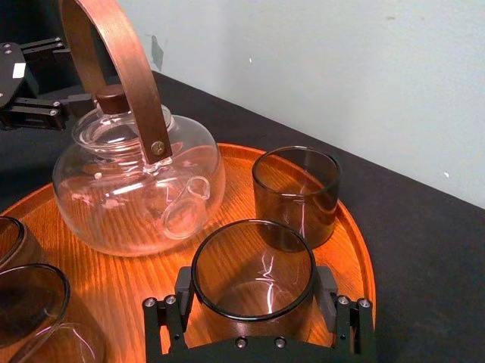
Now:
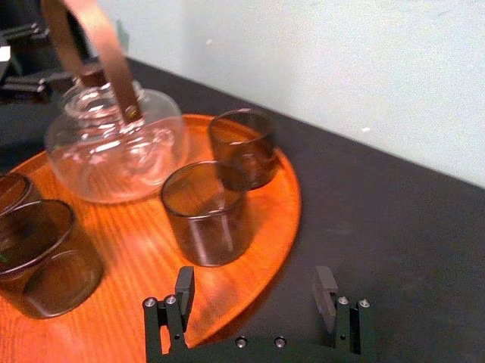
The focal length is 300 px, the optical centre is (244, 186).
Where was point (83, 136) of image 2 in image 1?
[98, 174]
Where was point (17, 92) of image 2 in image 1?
[28, 115]
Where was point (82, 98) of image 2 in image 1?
[101, 126]
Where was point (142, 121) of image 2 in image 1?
[170, 159]
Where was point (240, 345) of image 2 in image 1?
on the gripper
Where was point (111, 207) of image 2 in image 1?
[127, 262]
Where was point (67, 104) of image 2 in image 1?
[83, 133]
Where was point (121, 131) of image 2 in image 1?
[144, 170]
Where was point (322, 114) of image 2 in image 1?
[386, 150]
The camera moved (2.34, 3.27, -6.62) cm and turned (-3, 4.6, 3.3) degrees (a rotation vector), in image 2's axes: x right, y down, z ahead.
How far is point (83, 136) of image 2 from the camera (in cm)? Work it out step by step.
Same point in image 1: (98, 174)
Lens distortion: small
With the camera's turn undone = (98, 174) rotated by (3, -4.6, -3.3) degrees = (66, 167)
Disparity in y = 167 - 136 = 31 px
Pixels from centre = 167 - 186 = -19 px
Depth = (focal length * move down - pixels from centre * move ahead) / disparity = (300 * 3.27 - (-19) * (-6.62)) / 31 = (981 - 125.78) / 31 = 855.22 / 31 = 27.6 cm
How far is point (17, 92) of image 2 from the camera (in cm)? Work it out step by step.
Same point in image 1: (28, 115)
Lens distortion: small
With the camera's turn undone = (28, 115) rotated by (3, -4.6, -3.3) degrees = (-19, 107)
Disparity in x = -19 - 17 = -36 px
Pixels from centre = -19 - 244 = -263 px
Depth = (focal length * move right - pixels from centre * move ahead) / disparity = (300 * 2.34 - (-263) * (-6.62)) / (-36) = (702 - 1741.06) / (-36) = -1039.06 / (-36) = 28.9 cm
